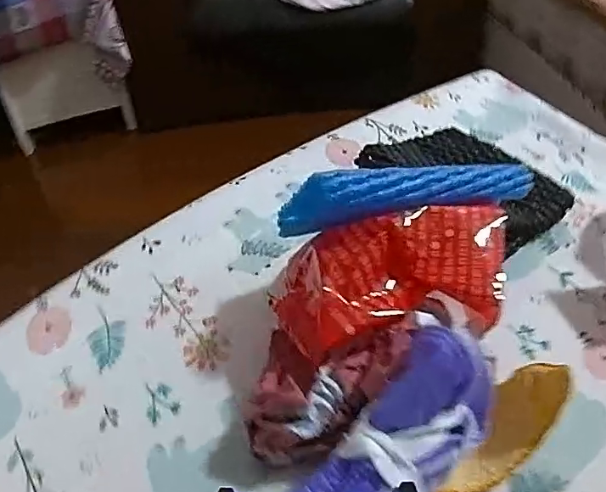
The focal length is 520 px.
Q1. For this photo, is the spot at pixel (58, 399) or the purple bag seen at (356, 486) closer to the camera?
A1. The purple bag seen at (356, 486).

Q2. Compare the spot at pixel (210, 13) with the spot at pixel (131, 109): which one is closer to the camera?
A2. The spot at pixel (210, 13).

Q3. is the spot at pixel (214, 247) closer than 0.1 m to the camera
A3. Nope.

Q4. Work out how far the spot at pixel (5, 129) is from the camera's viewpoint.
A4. 1.681 m.

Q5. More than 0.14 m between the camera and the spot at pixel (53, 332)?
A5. Yep.

